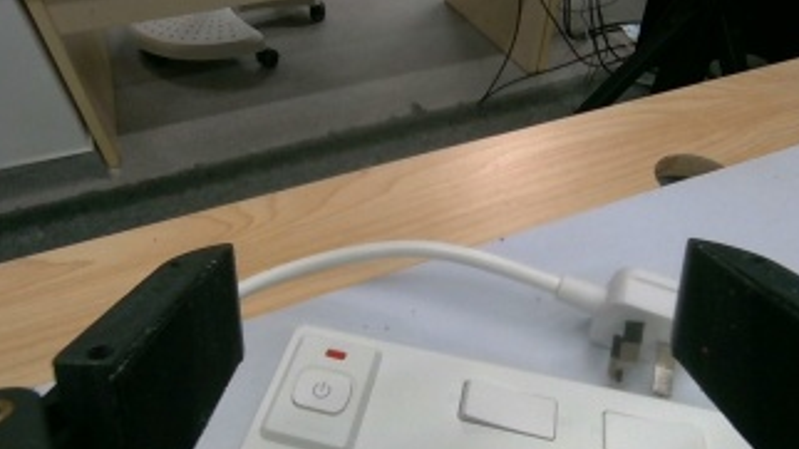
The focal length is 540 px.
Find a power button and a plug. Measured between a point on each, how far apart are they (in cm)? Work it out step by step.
Power button: at (323, 385), depth ~ 17.3 cm
Plug: at (631, 321), depth ~ 19.2 cm
Gap across the image ~ 10.9 cm
Depth gap = 19.2 - 17.3 = 1.9 cm
Distance = sqrt(gap across the image**2 + depth gap**2) = sqrt(10.9**2 + 1.9**2) = 11.1 cm
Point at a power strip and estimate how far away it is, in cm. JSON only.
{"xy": [413, 442], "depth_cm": 16.2}
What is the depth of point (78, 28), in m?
1.094
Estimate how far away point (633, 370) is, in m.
0.200
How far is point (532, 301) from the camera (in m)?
0.231
